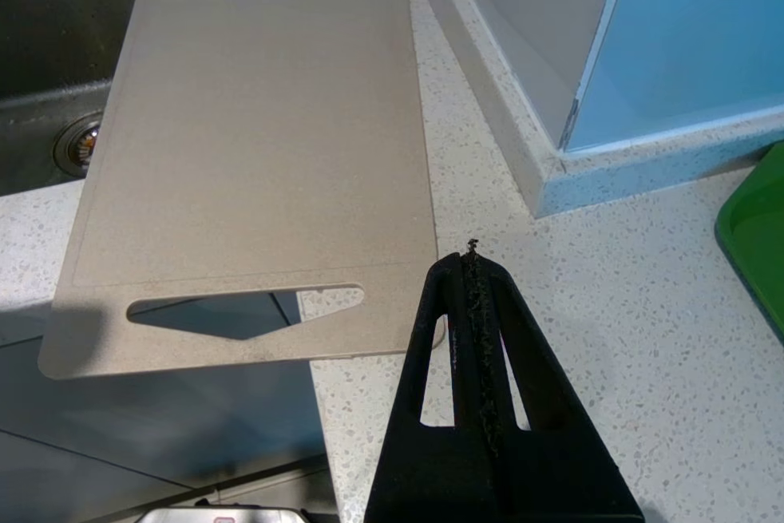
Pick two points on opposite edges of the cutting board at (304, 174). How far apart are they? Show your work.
True size ≈ 25.9 cm
Edge pixels: (83, 191), (426, 165)
Size in pixels = √((426 - 83)² + (191 - 165)²) = 344 px
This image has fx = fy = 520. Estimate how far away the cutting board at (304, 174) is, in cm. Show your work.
Depth = focal length · true size / size in pixels = 520 · 25.9 / 344 = 39.2 cm
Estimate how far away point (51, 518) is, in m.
0.914
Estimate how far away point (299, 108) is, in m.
0.416
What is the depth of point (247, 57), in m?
0.444
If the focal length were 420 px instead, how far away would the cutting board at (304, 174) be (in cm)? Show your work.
Depth = focal length · true size / size in pixels = 420 · 25.9 / 344 = 31.6 cm
